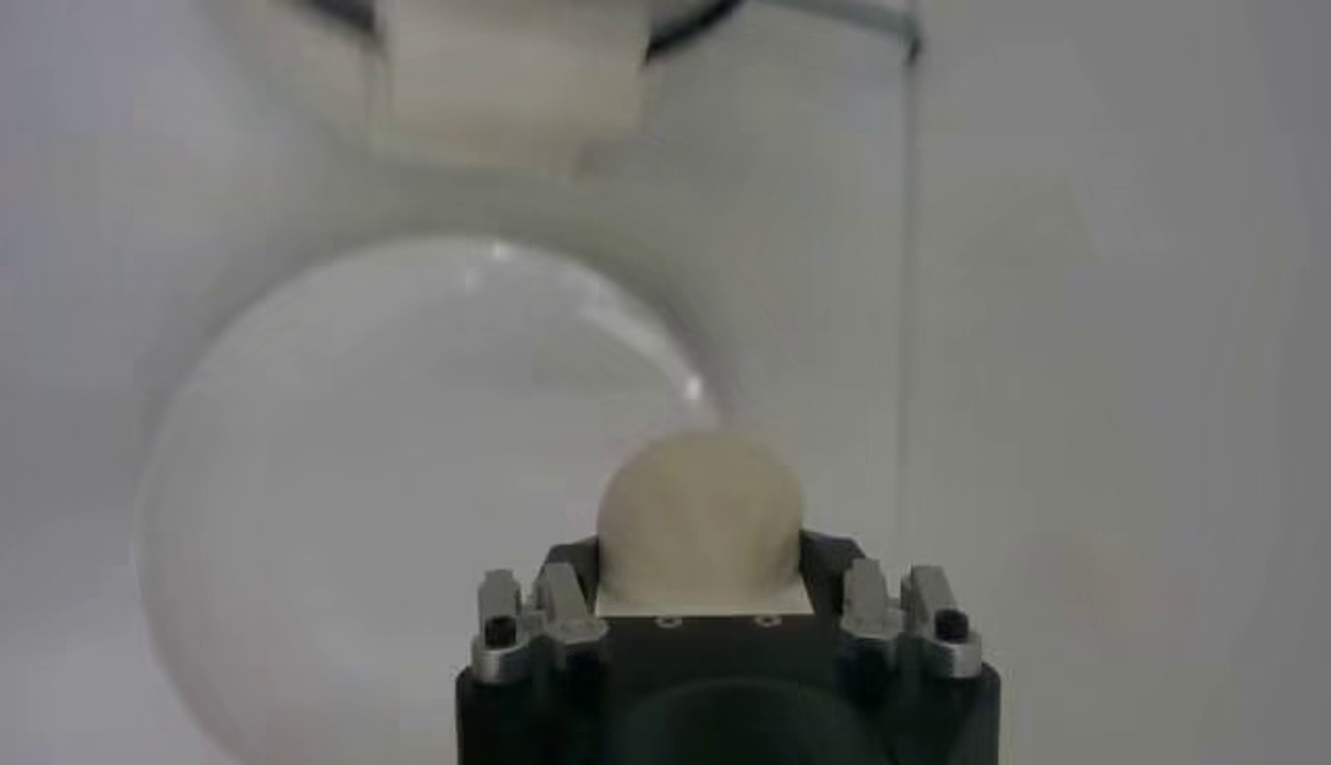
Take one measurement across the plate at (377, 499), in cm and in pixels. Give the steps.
True span ≈ 30.6 cm
Edge pixels: (205, 725), (557, 256)
Span in the image = sqrt((557 - 205)^2 + (725 - 256)^2) = 586 px
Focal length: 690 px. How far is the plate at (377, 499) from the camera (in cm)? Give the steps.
Depth = focal length * true span / span in the image = 690 * 30.6 / 586 = 36.0 cm
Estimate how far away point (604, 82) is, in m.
0.231
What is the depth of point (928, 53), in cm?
53.5
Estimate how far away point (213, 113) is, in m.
0.356
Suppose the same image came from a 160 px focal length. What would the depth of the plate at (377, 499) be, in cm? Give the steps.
Depth = focal length * true span / span in the image = 160 * 30.6 / 586 = 8.4 cm
